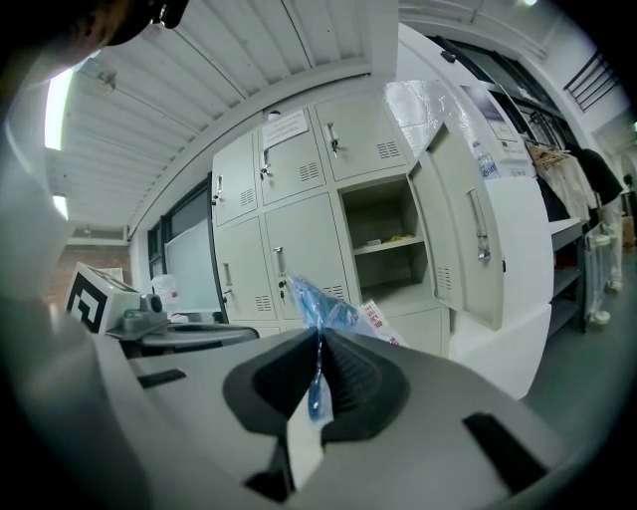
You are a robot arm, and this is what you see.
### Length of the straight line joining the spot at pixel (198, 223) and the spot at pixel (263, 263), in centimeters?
approx 208.9 centimeters

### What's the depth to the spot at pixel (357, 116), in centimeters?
45.7 centimeters from the camera.

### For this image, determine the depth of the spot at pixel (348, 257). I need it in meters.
Somewhere near 0.477 meters.

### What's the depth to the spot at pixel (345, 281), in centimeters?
It's 48.1 centimeters away.

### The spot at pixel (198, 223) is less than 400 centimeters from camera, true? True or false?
true

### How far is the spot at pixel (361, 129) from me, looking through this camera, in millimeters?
456 millimeters from the camera.

